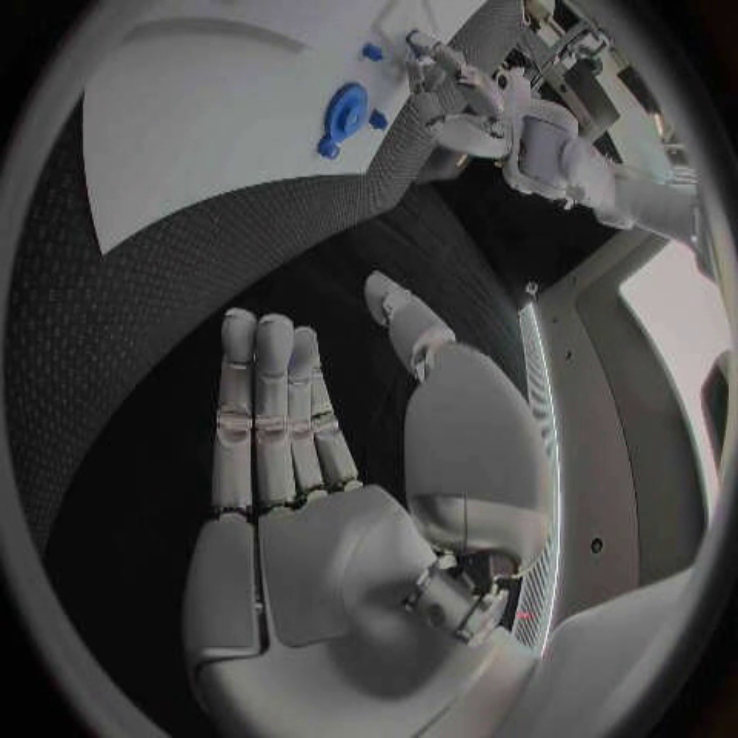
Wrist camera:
**Depth reading at the surface at 232,266?**
About 216 millimetres from the camera.

**Tell me which of the surface at 389,191 and the surface at 412,148 is more distant from the lens.**
The surface at 389,191 is deeper.

**Order the surface at 443,154 and the surface at 311,236 by distance to the camera: which is closest?**
the surface at 311,236

**What's the depth of the surface at 246,165 in this frame?**
It's about 132 millimetres away.

**Find the depth of the surface at 188,306.**
Somewhere near 180 millimetres.

